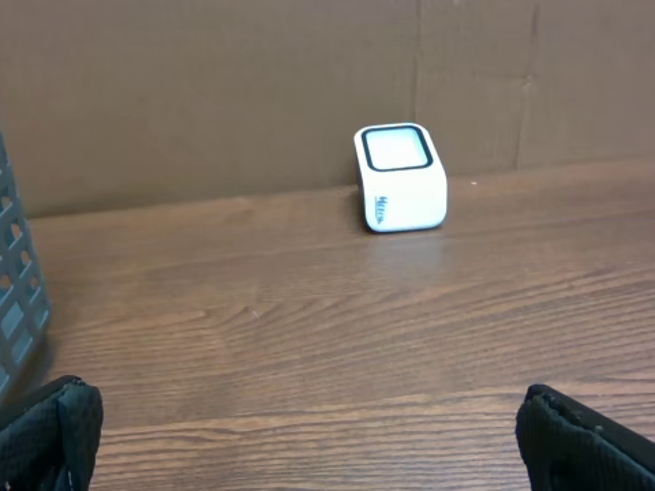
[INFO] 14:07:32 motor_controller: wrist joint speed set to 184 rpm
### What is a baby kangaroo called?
A joey

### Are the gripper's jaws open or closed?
The jaws are wide open.

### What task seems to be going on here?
Possibly reaching for the small white object

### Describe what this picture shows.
A small white object with a dark-rimmed square on top sits on a wooden surface in front of a brown cardboard wall, with part of a grey lattice-sided container at the left and two dark gripper jaws at the bottom corners.

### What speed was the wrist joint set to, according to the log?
184 rpm

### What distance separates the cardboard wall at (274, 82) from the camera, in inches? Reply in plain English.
Along the camera's viewing axis, the cardboard wall at (274, 82) is 22.3 inches out.

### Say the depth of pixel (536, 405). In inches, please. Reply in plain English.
Pixel (536, 405) lies at roughly 3.6 inches from the camera.

